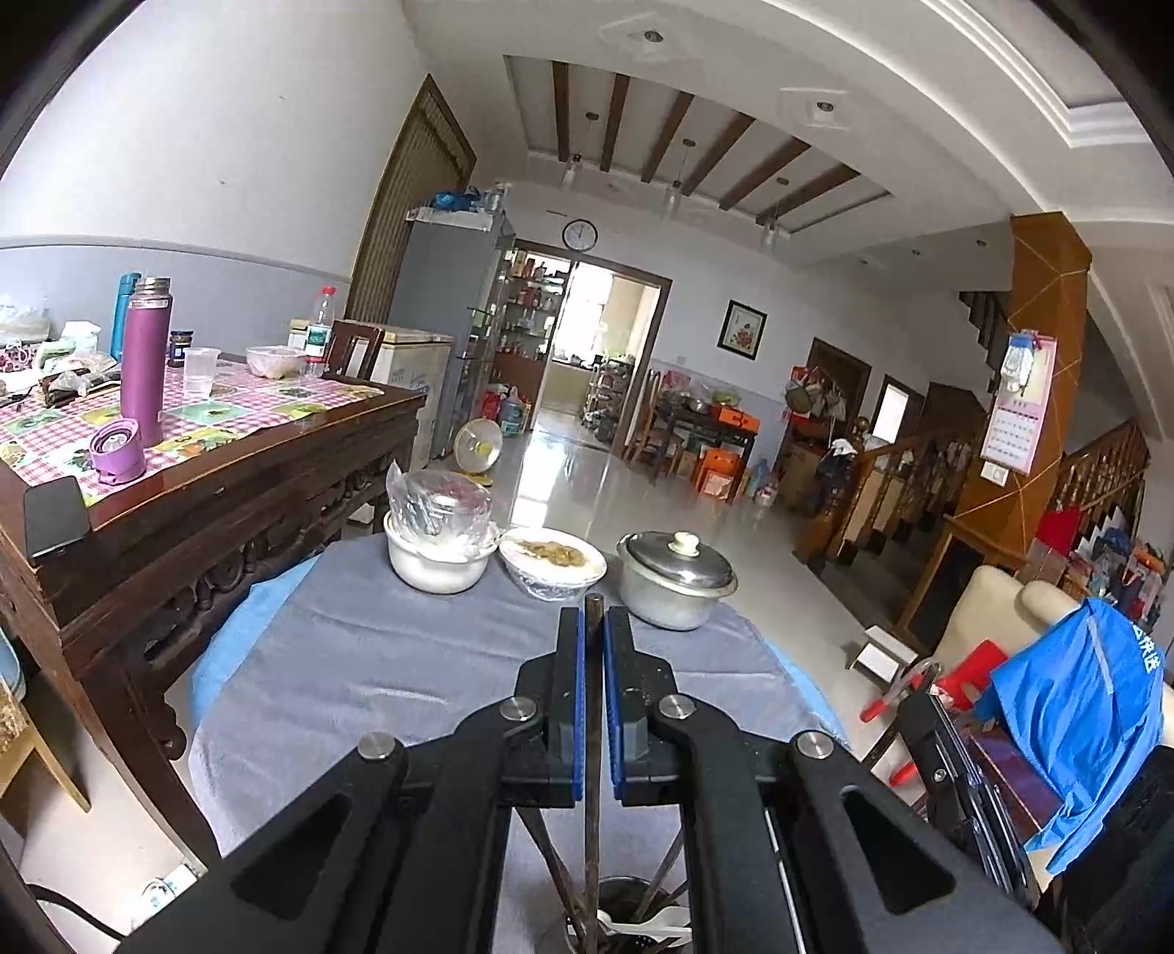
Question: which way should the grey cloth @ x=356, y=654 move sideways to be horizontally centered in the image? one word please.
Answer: Right

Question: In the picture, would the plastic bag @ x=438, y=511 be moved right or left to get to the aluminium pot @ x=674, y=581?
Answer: Right

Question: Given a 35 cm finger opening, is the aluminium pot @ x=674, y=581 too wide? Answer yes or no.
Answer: No

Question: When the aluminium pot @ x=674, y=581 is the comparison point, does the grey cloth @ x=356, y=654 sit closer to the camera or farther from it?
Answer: Closer

